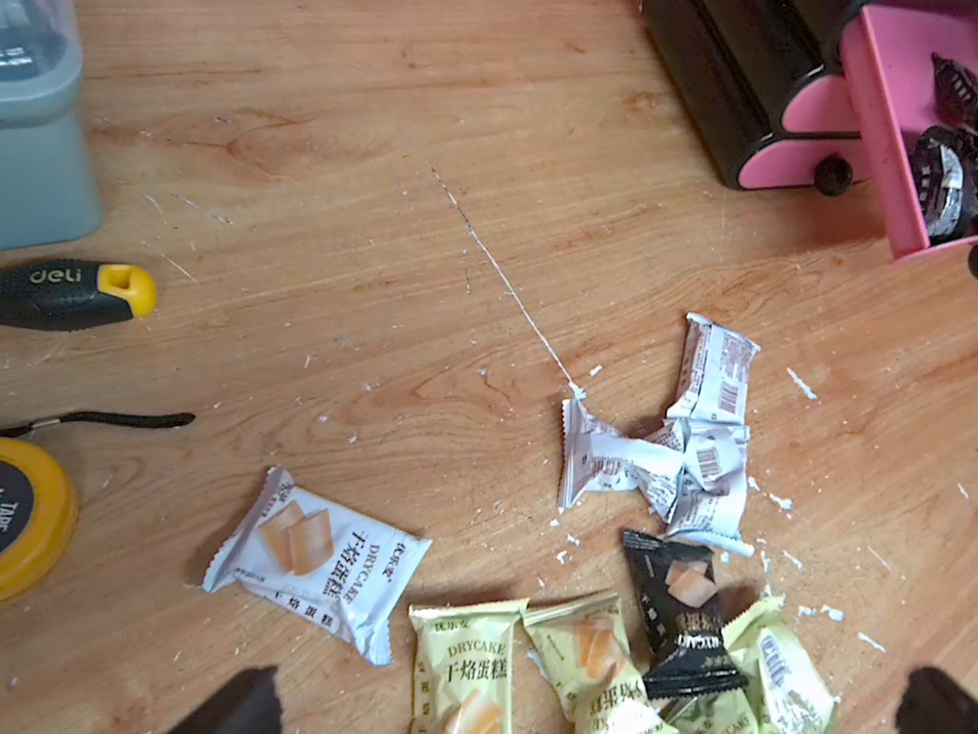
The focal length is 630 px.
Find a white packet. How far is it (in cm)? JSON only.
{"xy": [307, 554], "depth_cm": 27.4}
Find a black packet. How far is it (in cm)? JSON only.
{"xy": [694, 668], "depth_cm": 30.5}
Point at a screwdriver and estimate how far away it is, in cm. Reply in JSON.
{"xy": [45, 294], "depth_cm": 28.0}
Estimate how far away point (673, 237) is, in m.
0.47
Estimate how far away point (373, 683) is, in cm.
27.5
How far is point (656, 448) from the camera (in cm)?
34.0
